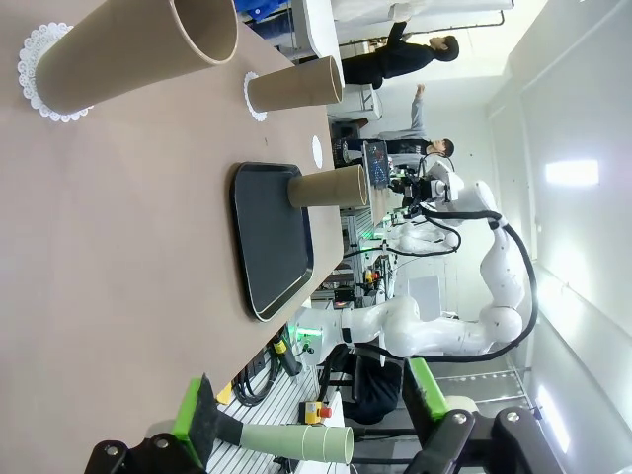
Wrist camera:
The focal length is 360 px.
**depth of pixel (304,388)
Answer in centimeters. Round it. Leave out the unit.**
116

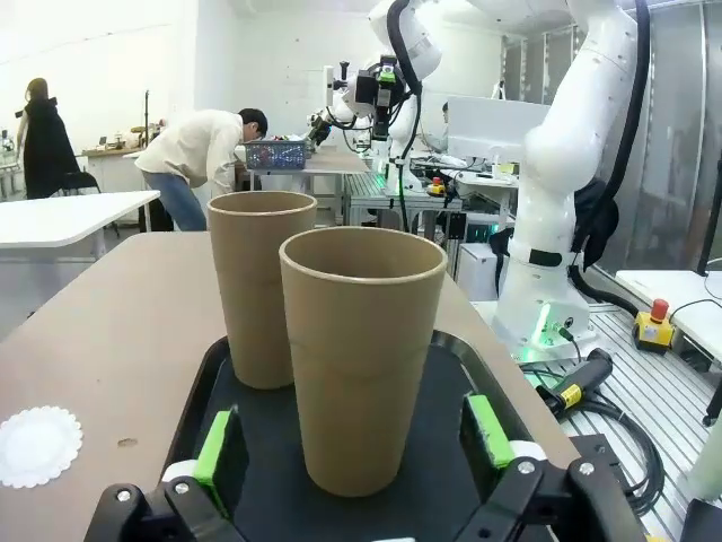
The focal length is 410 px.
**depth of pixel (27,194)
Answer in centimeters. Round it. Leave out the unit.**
263

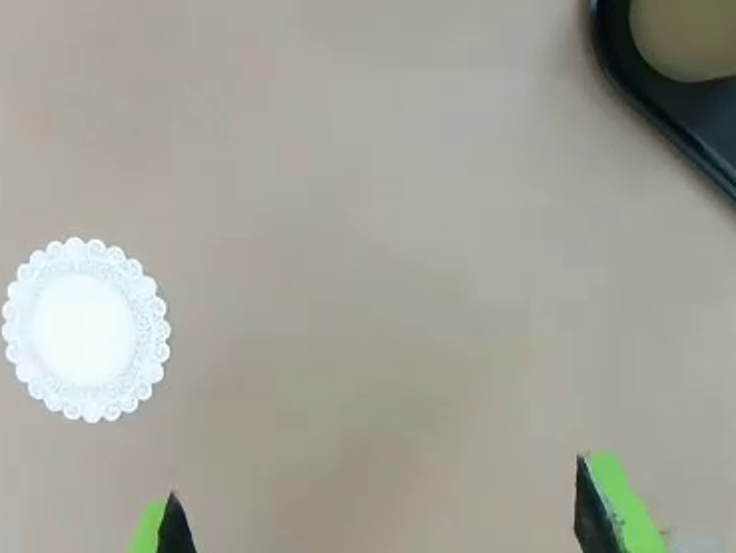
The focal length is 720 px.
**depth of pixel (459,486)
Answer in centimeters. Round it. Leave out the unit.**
37

